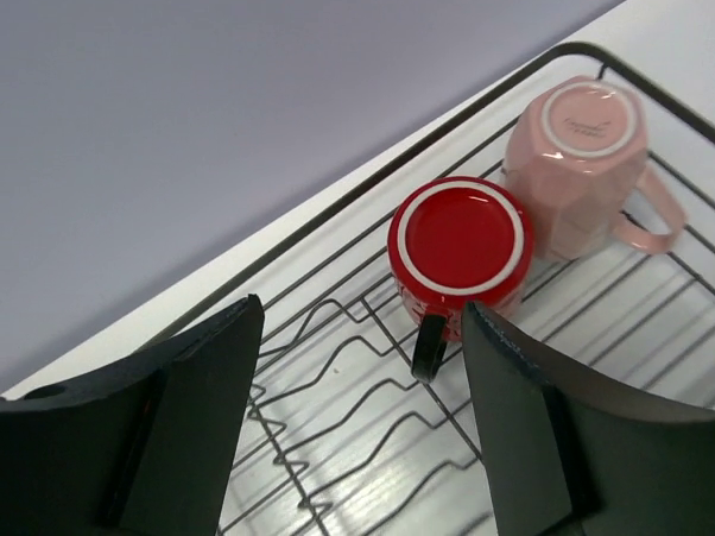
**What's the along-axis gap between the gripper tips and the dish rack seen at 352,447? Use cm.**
Approximately 2.3 cm

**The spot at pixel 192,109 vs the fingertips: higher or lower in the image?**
Higher

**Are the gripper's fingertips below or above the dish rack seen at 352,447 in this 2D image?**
Above

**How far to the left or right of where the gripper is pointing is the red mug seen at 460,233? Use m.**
Right: 0.051 m

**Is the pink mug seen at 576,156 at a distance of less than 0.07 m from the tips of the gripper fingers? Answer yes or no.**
No

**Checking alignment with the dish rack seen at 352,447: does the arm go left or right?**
Left

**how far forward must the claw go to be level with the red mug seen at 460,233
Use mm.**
Approximately 96 mm

